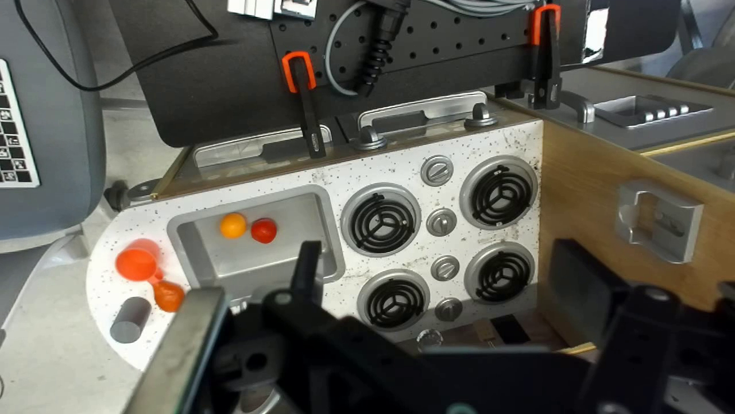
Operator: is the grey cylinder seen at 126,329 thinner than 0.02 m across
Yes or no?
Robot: no
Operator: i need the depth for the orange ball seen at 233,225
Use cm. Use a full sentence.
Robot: Looking through the camera, the orange ball seen at 233,225 is about 66.1 cm away.
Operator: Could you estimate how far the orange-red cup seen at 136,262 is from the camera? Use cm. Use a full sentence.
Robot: The orange-red cup seen at 136,262 appears at a camera distance of 61.1 cm.
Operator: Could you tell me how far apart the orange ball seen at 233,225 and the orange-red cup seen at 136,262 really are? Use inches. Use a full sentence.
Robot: The real-world distance between the orange ball seen at 233,225 and the orange-red cup seen at 136,262 is approximately 5.7 in.
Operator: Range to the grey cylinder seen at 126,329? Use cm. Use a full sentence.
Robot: From the lens, the grey cylinder seen at 126,329 is about 65.4 cm away.
